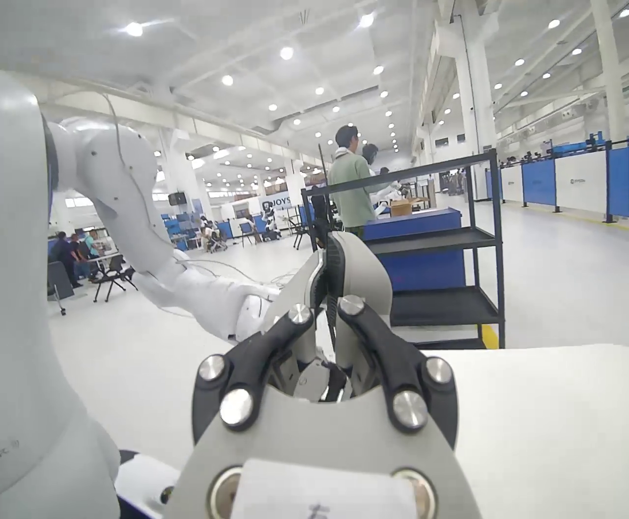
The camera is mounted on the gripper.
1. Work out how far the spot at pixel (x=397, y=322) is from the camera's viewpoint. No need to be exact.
4 ft
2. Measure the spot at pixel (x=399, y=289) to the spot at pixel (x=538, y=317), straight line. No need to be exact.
4 ft
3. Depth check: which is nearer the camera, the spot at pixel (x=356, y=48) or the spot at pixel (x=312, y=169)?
the spot at pixel (x=356, y=48)
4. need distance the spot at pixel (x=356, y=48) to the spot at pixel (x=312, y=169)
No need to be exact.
9 ft
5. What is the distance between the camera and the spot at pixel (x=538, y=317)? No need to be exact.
5 ft
